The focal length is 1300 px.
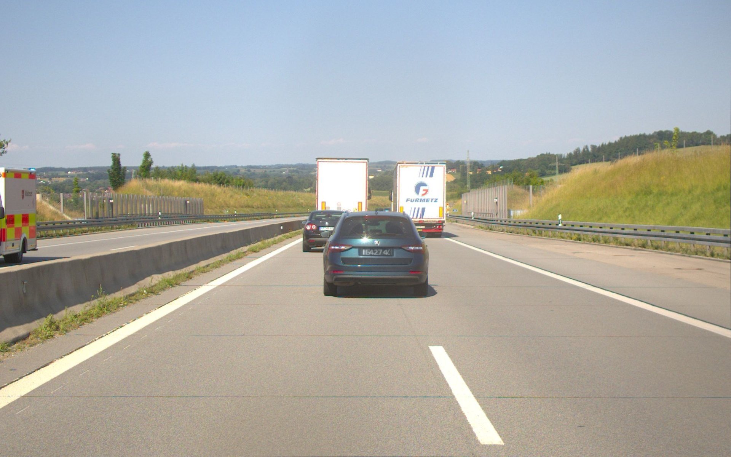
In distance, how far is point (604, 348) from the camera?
14.3 metres

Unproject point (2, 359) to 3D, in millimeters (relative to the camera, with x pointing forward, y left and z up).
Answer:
(12513, 3459, -1289)

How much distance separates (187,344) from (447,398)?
15.9 feet

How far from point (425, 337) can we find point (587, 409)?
553 centimetres

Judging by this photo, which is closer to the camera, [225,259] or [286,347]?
[286,347]

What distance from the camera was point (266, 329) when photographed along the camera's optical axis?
16.3m

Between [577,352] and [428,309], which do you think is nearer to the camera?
[577,352]

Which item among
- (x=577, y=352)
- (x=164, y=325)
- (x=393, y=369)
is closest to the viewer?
(x=393, y=369)

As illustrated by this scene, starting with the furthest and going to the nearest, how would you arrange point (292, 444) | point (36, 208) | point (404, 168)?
1. point (404, 168)
2. point (36, 208)
3. point (292, 444)

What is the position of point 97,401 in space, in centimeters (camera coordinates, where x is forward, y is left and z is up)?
(1017, 207, -138)

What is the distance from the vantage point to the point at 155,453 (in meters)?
8.12

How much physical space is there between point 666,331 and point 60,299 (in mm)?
7727

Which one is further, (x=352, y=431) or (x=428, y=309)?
(x=428, y=309)

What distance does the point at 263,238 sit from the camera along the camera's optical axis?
4829 cm

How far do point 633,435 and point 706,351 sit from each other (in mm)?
5601

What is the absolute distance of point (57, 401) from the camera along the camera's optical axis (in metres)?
10.2

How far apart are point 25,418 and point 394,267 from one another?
36.7 ft

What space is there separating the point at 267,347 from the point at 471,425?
17.1 feet

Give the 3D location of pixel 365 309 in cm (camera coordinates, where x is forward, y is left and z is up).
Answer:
(1949, -3, -127)

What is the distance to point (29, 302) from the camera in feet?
50.2

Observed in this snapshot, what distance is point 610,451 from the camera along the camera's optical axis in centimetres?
820

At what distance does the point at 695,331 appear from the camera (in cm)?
1635

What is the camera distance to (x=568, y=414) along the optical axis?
9716 millimetres
